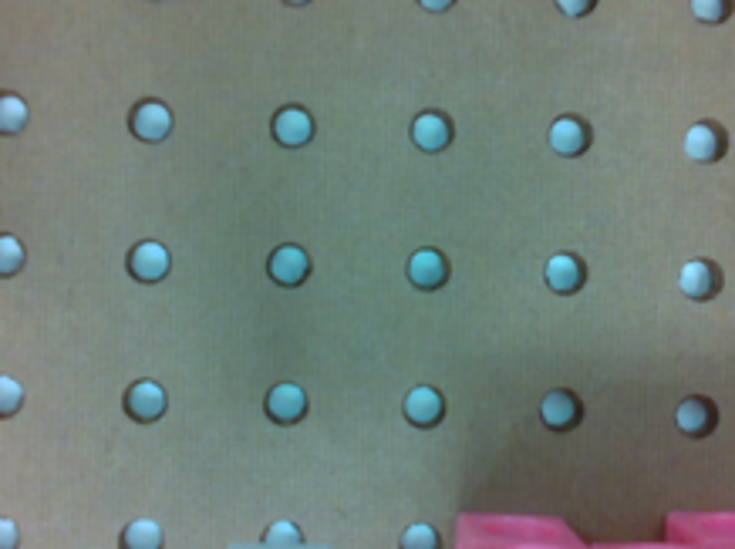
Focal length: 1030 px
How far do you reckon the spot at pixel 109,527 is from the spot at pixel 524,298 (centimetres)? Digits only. 8.6
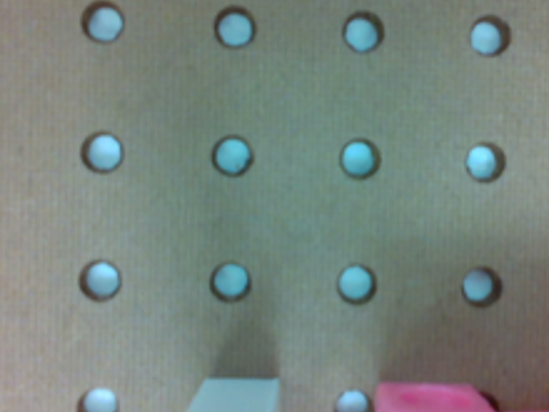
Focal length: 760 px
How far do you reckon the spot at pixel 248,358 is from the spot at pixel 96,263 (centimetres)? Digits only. 3.6
